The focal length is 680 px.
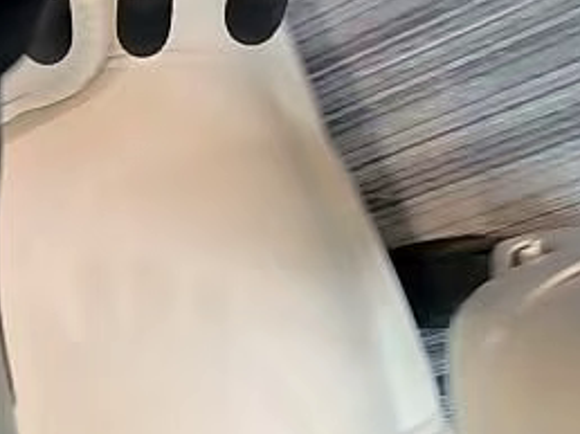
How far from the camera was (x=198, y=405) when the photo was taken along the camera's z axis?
28.2cm

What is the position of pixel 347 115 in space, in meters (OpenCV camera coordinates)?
(0.048, -0.088, 0.612)

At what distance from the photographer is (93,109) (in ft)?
0.956

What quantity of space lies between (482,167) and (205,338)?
0.351 m

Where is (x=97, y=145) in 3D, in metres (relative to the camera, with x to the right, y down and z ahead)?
(-0.082, -0.030, 0.286)

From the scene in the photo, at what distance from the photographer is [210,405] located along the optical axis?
287 millimetres

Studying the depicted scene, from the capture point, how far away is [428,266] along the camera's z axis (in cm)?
59.8

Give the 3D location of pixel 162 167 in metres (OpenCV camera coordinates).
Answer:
(-0.058, -0.023, 0.319)

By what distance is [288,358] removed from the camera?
351mm

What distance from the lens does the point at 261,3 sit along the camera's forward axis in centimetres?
16.9

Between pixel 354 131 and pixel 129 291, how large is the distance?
0.372 meters

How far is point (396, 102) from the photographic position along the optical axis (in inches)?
23.54

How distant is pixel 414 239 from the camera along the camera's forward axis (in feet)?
1.993

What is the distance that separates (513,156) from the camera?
0.578 metres
